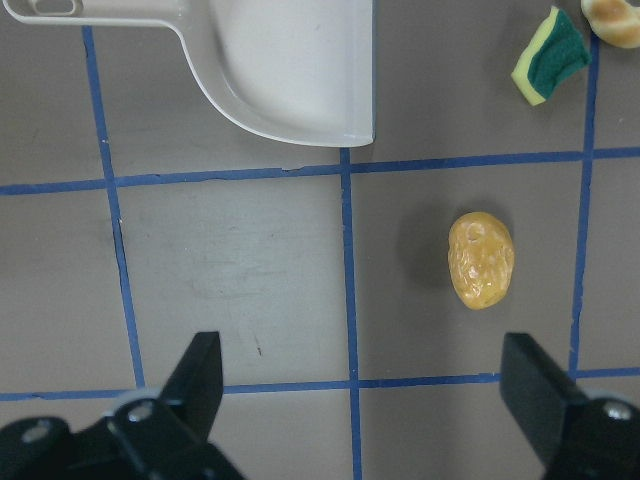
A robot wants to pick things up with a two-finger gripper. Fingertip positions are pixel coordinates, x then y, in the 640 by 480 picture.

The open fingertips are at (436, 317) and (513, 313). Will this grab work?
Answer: No

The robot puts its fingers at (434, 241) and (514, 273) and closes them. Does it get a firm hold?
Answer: Yes

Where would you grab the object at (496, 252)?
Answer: [[437, 258], [515, 257]]

